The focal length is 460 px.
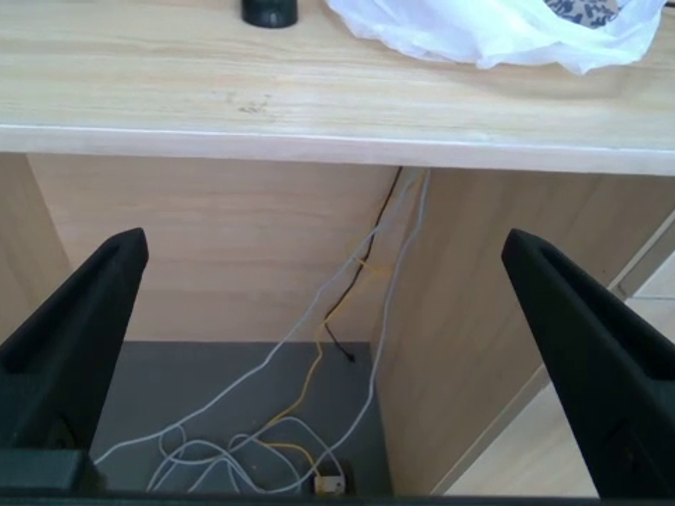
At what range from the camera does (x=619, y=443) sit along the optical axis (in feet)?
0.298

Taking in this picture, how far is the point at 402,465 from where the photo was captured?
92.5cm

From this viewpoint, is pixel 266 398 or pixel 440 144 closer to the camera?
pixel 440 144

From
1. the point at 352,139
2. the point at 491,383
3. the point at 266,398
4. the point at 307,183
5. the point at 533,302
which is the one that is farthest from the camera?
the point at 266,398

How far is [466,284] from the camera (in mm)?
682

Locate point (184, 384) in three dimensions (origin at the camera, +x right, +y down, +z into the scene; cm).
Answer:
(-36.0, 30.7, 103.5)

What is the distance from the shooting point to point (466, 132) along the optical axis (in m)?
0.294

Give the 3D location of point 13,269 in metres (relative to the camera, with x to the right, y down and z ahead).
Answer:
(-0.506, 0.025, 0.664)

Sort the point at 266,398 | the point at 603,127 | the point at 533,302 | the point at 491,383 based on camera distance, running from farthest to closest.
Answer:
the point at 266,398, the point at 491,383, the point at 603,127, the point at 533,302

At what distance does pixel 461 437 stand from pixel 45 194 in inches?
31.04

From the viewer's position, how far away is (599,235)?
1.445 ft

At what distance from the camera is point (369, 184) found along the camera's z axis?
832 millimetres

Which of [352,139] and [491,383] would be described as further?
[491,383]

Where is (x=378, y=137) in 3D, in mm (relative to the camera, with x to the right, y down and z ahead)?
(23, -69, 282)

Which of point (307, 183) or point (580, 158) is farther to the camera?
point (307, 183)

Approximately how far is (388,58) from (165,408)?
91.8cm

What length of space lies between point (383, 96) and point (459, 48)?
78 millimetres

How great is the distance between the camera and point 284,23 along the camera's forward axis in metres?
0.378

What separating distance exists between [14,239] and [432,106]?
2.194 ft

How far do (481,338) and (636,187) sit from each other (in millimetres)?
293

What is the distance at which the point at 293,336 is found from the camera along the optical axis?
1.136 metres

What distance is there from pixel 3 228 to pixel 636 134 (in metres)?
0.764

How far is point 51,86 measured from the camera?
0.958 feet
